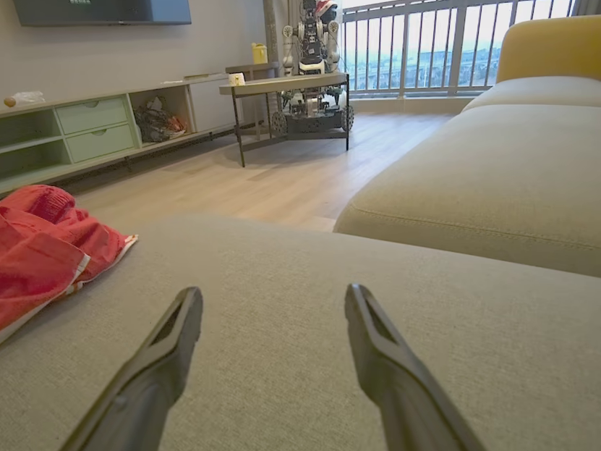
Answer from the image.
What's the range from the camera to the surface at (278,10)?
Roughly 3.04 m.

What's the 3D distance the surface at (48,65) to the surface at (41,177)?
Roughly 0.65 m.

How far does the surface at (41,177) lie from the point of view of this shot?
Roughly 1.72 m.

Find the distance between the surface at (117,203) and the camera.
Roughly 1.74 m.

Let me know the depth of the surface at (48,65).
Roughly 1.85 m.

At what distance from the camera does the surface at (296,40) appear?
Roughly 2.56 m.

how far away is the surface at (380,103) from the camera in this shot
Roughly 3.35 m.

